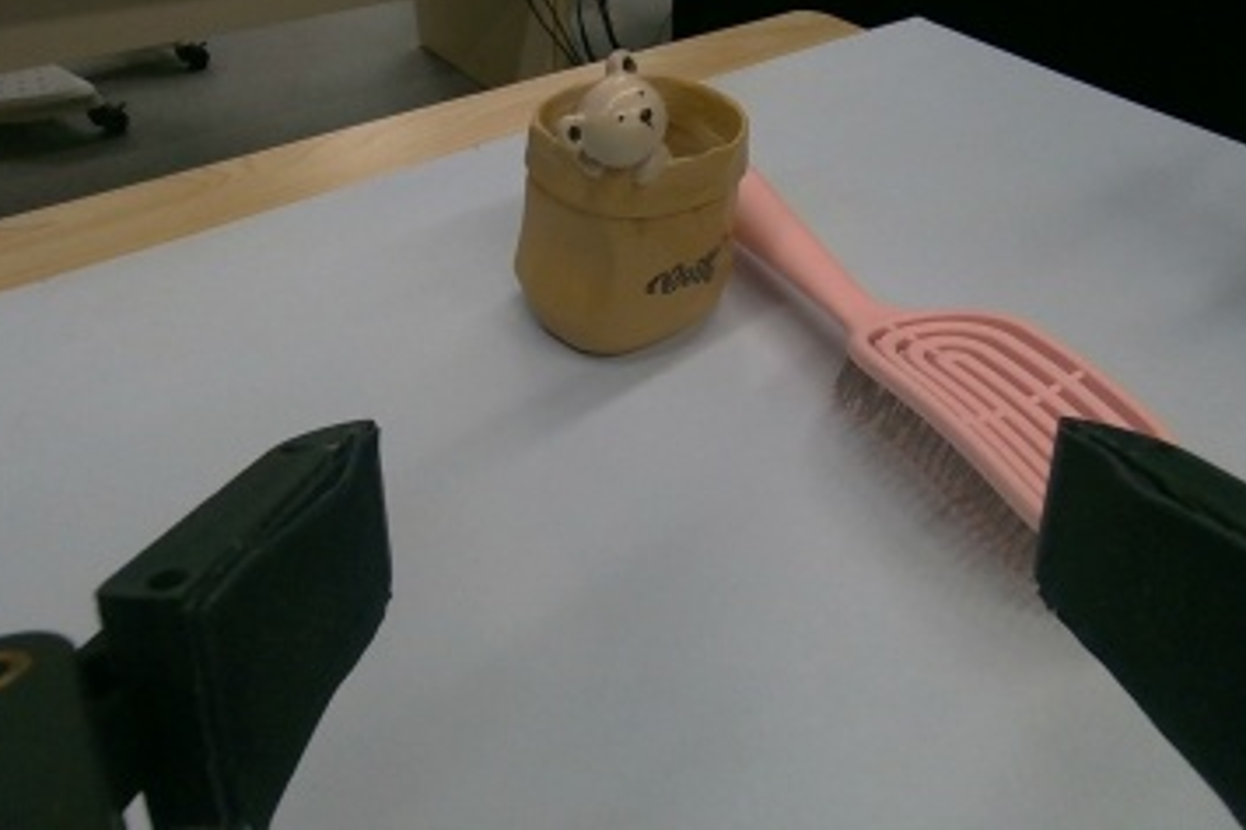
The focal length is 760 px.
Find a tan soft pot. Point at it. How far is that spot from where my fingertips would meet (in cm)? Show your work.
Where the fingertips would meet: pixel (699, 460), depth ~ 11.4 cm
Tan soft pot: pixel (624, 243), depth ~ 25.4 cm
Ahead = object depth - fingertip depth = 25.4 - 11.4 = 14.0 cm
Right of the fingertips ~ -1.3 cm
Down from the fingertips ~ -6.3 cm
Distance = sqrt(ahead**2 + right**2 + down**2) = sqrt(14.0**2 + (-1.3)**2 + (-6.3)**2) = 15.4 cm
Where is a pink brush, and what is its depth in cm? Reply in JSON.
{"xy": [971, 365], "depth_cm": 25.2}
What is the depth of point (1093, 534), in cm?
8.2
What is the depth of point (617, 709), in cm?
19.7
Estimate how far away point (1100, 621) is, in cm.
8.3
